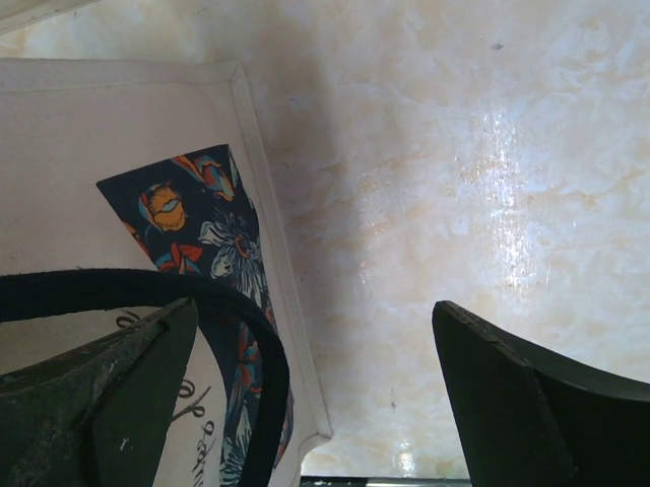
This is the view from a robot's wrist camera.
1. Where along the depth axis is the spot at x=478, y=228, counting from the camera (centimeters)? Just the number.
29.1
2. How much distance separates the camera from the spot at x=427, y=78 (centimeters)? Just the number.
26.7
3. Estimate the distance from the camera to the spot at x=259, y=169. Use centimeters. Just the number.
31.3
